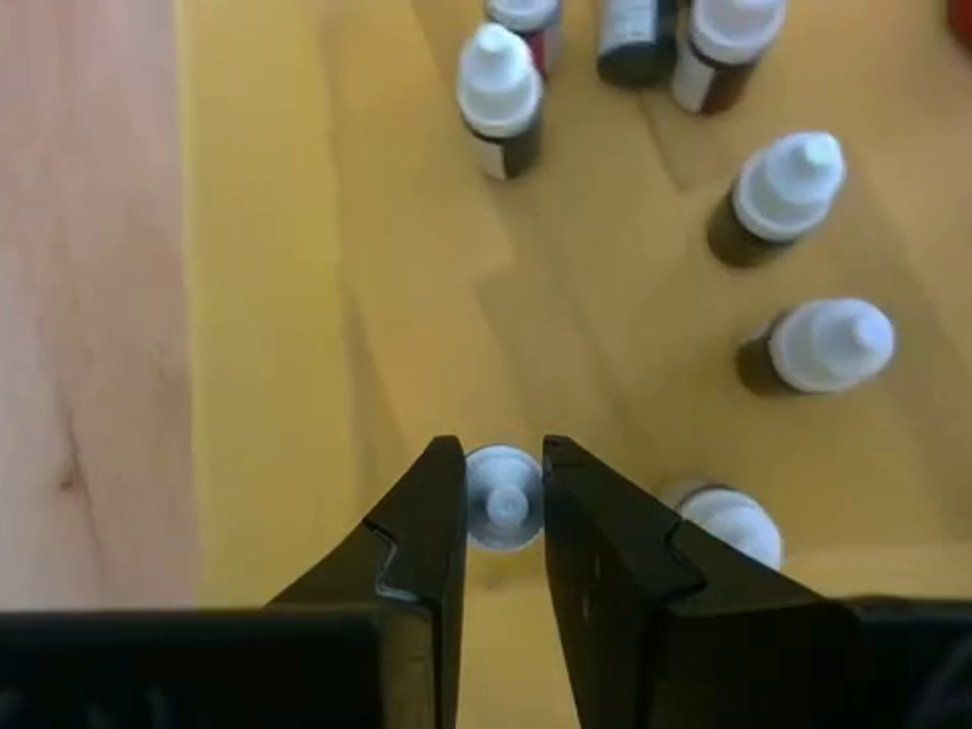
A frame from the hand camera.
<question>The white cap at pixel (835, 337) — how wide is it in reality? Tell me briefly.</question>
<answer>For the white cap at pixel (835, 337), the width is 2.2 centimetres.</answer>
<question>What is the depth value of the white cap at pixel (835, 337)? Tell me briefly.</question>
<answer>The white cap at pixel (835, 337) sits 11.9 centimetres from the camera.</answer>
